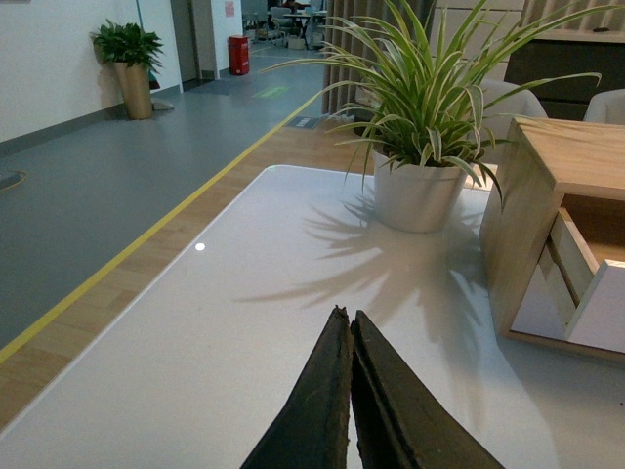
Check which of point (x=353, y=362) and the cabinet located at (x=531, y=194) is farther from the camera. Ranking point (x=353, y=362) and the cabinet located at (x=531, y=194) by depth, the farther comes out as the cabinet located at (x=531, y=194).
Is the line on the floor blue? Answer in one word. No
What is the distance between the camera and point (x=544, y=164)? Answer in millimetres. From the viewpoint of this photo, point (x=544, y=164) is 406 millimetres away.
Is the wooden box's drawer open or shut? The drawer is partly open.
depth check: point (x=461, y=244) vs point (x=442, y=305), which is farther Of point (x=461, y=244) and point (x=442, y=305), the more remote from the camera is point (x=461, y=244).
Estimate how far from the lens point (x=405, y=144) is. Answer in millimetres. From where the picture was taken, point (x=405, y=144) is about 622 millimetres away.
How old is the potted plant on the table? Can't tell from the photo.
